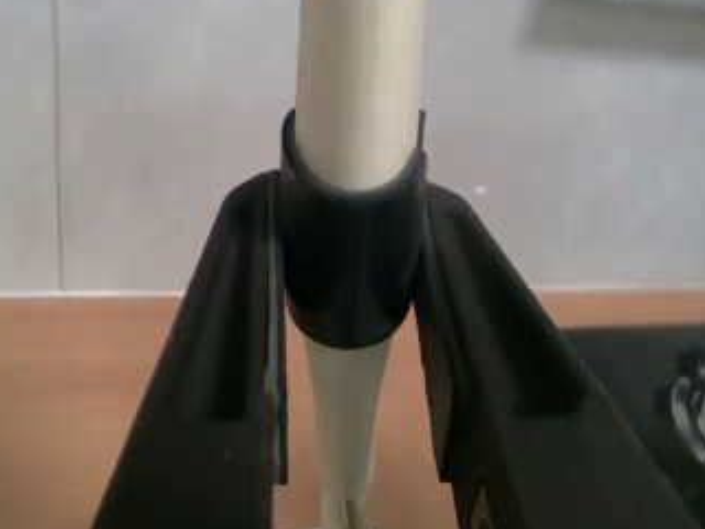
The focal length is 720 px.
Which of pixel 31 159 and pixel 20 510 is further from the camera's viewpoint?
pixel 31 159

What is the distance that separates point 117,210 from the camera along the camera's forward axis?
0.681m

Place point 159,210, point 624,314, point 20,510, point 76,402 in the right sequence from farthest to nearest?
point 624,314
point 159,210
point 76,402
point 20,510

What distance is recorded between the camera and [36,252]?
2.246 ft

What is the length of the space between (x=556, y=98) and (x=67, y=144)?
0.489 metres

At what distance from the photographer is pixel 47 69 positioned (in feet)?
1.888

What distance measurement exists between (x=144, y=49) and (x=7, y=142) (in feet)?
0.492

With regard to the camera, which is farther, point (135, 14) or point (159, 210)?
point (159, 210)

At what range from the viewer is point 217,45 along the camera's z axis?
0.606 metres

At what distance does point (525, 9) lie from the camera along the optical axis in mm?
670

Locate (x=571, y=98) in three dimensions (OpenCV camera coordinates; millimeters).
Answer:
(227, -175, 752)

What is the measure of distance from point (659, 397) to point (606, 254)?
230 mm

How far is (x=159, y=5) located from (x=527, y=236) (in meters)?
0.503

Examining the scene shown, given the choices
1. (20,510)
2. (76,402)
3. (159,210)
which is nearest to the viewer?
(20,510)

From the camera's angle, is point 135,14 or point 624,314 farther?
point 624,314

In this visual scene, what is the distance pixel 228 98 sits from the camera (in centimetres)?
63.9

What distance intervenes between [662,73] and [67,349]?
66.2cm

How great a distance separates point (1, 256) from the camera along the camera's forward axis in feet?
2.216

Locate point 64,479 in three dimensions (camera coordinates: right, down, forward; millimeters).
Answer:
(-212, 158, 512)

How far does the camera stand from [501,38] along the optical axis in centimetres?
68.2

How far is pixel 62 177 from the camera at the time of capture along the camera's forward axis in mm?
641

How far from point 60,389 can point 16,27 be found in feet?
0.985

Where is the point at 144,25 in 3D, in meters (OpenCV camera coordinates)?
(-0.176, -0.202, 0.577)
